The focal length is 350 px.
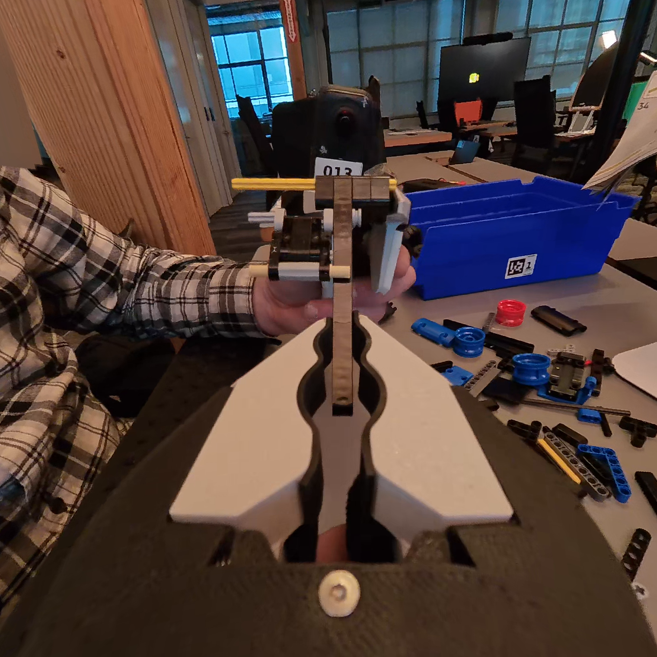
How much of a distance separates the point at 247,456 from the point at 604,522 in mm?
246

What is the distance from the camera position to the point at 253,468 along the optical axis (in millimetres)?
70

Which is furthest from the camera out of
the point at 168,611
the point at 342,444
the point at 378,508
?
the point at 342,444

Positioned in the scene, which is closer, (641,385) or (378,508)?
(378,508)

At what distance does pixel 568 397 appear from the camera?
285 mm

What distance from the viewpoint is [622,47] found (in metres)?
0.835

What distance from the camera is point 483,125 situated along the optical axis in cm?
438.5

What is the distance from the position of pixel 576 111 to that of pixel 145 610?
3.579m

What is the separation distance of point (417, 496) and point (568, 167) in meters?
2.954

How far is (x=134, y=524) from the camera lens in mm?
61

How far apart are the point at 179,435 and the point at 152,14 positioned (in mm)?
5256

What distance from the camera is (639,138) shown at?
0.349 meters

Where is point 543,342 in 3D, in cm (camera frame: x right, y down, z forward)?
(23.4, 1.7, 36.7)

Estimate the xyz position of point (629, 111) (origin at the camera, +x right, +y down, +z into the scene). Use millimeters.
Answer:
(2054, -1462, 2396)

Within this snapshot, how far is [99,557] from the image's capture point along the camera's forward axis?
0.056 metres

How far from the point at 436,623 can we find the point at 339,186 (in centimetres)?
14.6

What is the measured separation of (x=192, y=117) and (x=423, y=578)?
5.433 m

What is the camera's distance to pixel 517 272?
47.3cm

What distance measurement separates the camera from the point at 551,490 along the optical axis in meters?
0.064

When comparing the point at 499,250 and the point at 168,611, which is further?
the point at 499,250

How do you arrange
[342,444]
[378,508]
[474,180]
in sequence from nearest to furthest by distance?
1. [378,508]
2. [342,444]
3. [474,180]

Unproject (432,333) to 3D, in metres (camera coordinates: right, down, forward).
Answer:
(0.120, 0.007, 0.392)
